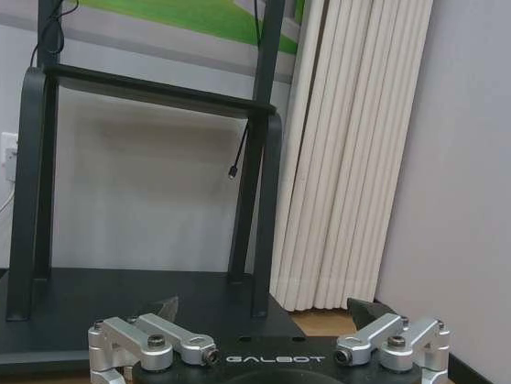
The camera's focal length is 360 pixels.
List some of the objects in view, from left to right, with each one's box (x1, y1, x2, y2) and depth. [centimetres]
white wall socket: [1, 132, 17, 181]; 91.9 cm
black cable: [30, 0, 80, 67]; 76.6 cm
beige pleated curtain: [271, 0, 432, 310]; 98.2 cm

